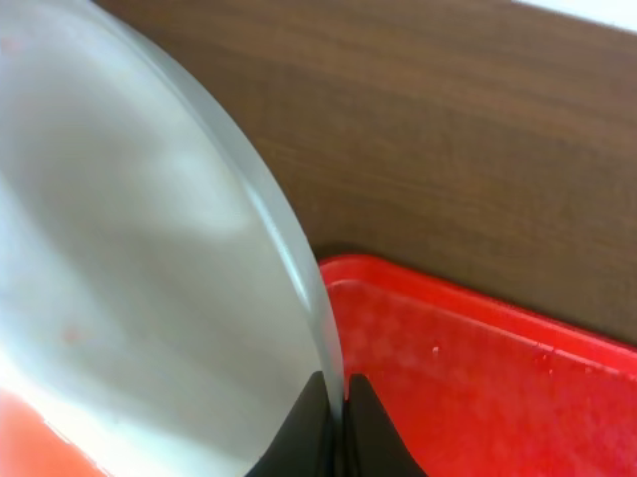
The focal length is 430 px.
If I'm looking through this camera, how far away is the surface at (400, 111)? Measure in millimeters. Roughly 365 mm.
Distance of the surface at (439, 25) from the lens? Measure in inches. Roughly 15.9 in.
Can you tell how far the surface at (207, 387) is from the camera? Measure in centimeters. Roughly 13.1 cm.
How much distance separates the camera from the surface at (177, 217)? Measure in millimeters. Roughly 116 mm.
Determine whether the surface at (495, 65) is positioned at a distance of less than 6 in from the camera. No.
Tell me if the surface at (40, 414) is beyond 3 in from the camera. Yes.
